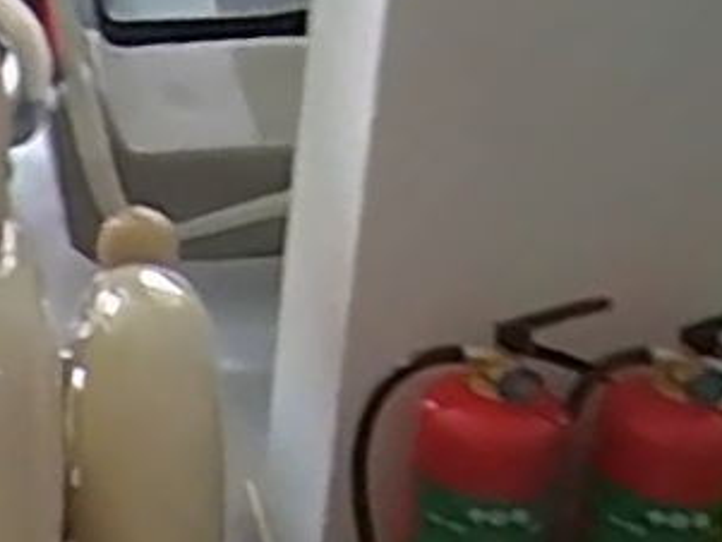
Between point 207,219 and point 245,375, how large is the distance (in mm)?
219

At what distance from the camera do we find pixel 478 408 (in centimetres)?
119.3

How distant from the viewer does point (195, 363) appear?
1.284 metres

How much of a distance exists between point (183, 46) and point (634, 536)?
38.72 inches

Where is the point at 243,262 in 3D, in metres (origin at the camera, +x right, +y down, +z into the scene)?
(-0.144, -0.011, 1.817)

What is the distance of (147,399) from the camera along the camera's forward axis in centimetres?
132.6

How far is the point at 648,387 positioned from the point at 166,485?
0.430 m

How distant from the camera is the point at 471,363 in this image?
47.65 inches

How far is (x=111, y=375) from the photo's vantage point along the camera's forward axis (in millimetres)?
1351

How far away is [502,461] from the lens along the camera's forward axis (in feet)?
3.893

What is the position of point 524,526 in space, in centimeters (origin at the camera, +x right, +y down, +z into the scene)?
(12.9, 20.5, 120.7)

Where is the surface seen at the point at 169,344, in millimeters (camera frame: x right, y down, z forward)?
(-165, 63, 1262)

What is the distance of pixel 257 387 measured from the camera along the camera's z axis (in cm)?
187.3

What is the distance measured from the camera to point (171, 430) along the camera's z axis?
133.2 centimetres

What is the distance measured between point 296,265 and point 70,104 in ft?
1.317

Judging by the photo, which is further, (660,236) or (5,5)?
(660,236)

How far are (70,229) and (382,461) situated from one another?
2.549 feet

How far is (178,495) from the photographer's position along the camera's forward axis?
132.3cm

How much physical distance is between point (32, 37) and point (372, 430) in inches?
16.73

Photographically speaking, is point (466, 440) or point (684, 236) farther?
point (684, 236)
